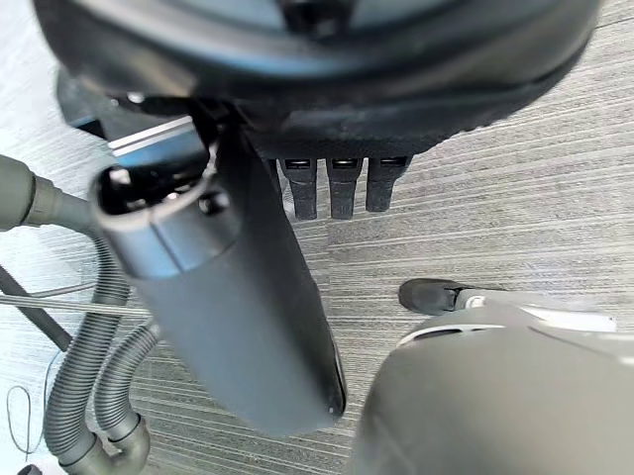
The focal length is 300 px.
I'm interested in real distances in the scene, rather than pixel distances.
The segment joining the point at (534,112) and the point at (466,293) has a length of 38cm.
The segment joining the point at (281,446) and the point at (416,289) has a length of 49cm.
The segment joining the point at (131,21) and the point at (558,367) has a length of 14cm.
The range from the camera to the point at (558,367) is 10cm.
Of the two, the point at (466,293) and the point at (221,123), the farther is the point at (466,293).
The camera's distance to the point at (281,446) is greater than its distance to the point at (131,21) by 67cm.
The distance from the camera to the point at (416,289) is 59cm.
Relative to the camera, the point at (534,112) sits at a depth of 57cm.
